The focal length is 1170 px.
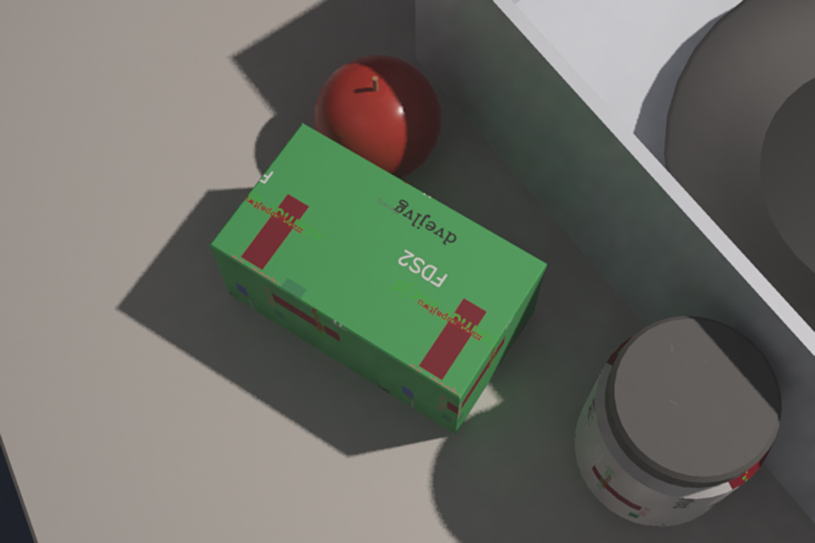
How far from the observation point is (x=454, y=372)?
0.502 metres

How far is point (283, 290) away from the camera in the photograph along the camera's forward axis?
0.517 metres

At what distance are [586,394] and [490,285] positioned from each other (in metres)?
0.088

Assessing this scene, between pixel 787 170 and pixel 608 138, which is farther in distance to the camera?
pixel 787 170

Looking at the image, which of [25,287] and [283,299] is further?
[25,287]

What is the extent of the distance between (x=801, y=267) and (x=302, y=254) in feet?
0.818

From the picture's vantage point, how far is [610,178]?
0.511 m

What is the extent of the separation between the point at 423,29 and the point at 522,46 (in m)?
0.104

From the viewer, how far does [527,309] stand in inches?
21.58

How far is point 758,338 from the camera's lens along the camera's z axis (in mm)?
479

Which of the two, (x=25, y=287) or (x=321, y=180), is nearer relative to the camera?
(x=321, y=180)

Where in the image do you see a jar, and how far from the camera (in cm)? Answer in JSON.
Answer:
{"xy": [677, 421], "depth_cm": 46.4}

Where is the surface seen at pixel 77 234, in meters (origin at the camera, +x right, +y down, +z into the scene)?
(-0.169, -0.019, 0.599)

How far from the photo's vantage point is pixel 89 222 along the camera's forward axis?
60.1 cm

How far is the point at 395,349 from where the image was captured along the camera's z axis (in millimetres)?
506

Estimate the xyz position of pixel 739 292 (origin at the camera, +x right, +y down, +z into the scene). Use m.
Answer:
(0.133, 0.008, 0.469)

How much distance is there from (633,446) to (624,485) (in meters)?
0.038

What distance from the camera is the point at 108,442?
559 millimetres
